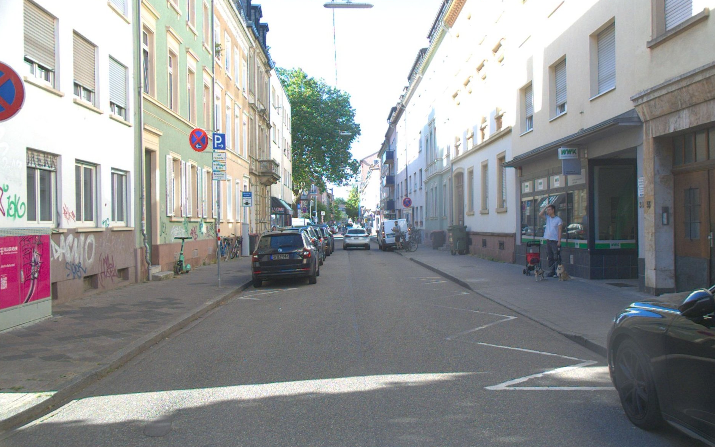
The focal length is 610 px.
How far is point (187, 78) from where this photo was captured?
2243 cm

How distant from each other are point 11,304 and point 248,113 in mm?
28046

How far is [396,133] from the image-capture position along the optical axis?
2670 inches

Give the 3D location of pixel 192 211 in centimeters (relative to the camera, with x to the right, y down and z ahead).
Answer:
(-628, -45, 2350)

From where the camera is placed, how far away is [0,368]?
6836 millimetres

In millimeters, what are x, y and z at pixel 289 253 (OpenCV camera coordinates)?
(-1775, 759, 16069)

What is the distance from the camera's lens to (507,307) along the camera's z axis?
39.2ft

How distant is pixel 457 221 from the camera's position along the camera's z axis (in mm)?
32989

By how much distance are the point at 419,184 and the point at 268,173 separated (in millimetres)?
14350

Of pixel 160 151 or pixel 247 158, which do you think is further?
pixel 247 158

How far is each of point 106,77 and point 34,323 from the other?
690 cm

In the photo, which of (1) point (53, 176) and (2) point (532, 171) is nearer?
(1) point (53, 176)

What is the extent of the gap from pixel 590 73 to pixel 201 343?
35.9ft

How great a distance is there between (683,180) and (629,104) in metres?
2.01

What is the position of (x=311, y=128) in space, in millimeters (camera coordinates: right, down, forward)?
(-5894, -11682, 78905)

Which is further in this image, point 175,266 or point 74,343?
point 175,266

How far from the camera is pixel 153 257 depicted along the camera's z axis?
18.7 meters

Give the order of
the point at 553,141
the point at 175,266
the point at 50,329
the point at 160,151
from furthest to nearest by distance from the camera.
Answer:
1. the point at 175,266
2. the point at 160,151
3. the point at 553,141
4. the point at 50,329

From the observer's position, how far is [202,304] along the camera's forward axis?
41.6 ft

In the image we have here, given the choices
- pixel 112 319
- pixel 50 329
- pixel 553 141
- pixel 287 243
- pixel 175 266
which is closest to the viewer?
pixel 50 329

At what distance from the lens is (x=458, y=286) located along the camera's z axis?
1635 cm

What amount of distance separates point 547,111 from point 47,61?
42.2 feet

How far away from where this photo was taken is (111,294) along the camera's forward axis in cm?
1437
